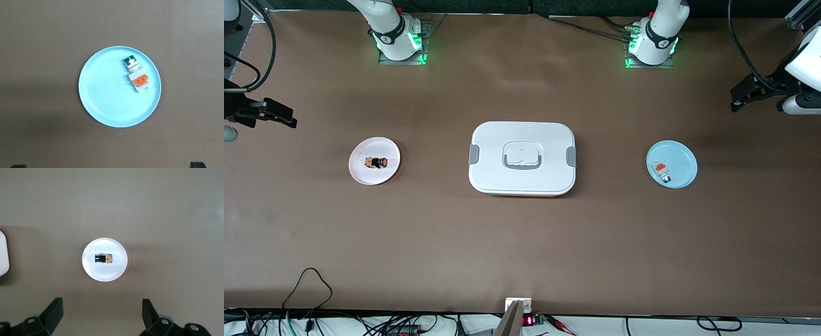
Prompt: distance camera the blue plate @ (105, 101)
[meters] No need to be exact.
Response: 0.64

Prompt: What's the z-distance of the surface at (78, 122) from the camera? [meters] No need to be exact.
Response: 0.66

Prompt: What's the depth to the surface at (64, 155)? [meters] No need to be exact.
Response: 0.68

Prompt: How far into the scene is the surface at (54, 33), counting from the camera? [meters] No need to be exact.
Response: 0.62

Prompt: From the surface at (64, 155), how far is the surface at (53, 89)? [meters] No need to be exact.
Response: 0.16

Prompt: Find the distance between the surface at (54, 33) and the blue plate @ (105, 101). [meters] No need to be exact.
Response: 0.19

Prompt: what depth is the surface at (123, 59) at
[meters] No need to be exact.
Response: 0.61

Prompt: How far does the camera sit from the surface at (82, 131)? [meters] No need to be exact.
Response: 0.66

